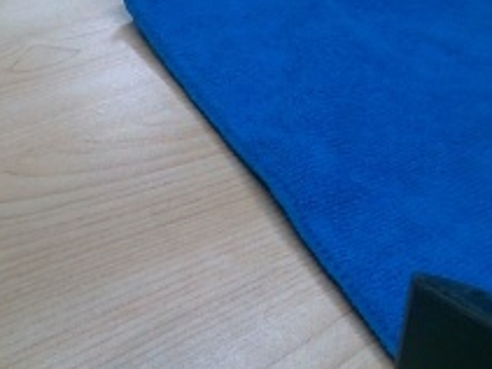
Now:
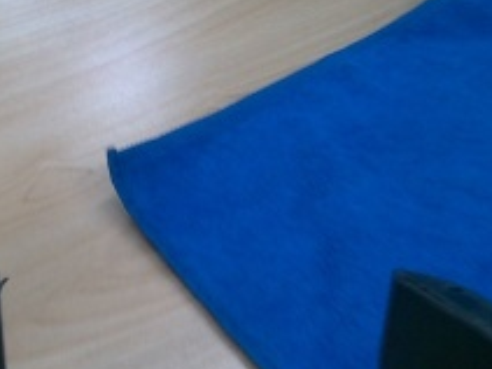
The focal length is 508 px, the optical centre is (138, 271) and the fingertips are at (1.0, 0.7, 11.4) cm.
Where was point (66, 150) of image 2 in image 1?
[56, 31]
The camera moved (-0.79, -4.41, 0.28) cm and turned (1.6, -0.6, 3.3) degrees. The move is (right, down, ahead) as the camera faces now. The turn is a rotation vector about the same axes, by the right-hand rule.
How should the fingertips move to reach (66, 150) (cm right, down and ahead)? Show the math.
Match in image 1: (56, 31)
Lens distortion: small
With the camera's turn undone = (56, 31) rotated by (-1.6, 0.6, -3.3) degrees = (49, 53)
Shift in y = 53 − 150 = -97 px
Pixels from centre = 53 − 271 = -218 px
Depth = (focal length × move down − pixels from centre × move ahead) / shift = (508 × (-4.41) − (-218) × 0.28) / (-97) = (-2240.28 − (-61.04)) / (-97) = -2179.24 / (-97) = 22.5 cm
Right of the camera = (x − centre x) × depth / focal length = (66 − 138) × 22.5 / 508 = -3.2 cm
Down from the camera = (y − centre y) × depth / focal length = (150 − 271) × 22.5 / 508 = -5.4 cm
From the fingertips = (right, down, depth) − fingertips = (-3.2, -5.4, 22.5) − (1.0, 0.7, 11.4) = (-4.2, -6.1, 11.1) cm
Would the fingertips close on that exact spot? no
